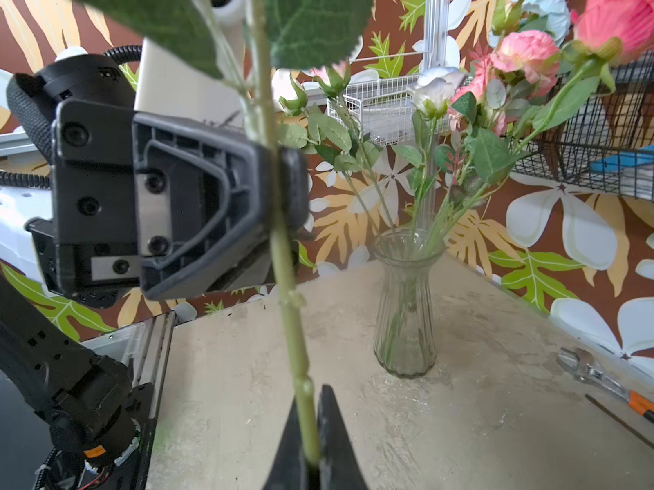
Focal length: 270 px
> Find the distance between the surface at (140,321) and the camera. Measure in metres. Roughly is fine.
around 0.65 m
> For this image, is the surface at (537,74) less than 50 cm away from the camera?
yes
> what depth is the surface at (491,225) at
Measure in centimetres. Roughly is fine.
around 65 cm
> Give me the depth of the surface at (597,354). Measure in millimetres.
around 471 mm
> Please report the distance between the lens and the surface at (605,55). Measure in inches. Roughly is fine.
around 9 in
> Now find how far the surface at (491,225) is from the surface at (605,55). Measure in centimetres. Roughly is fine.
around 46 cm
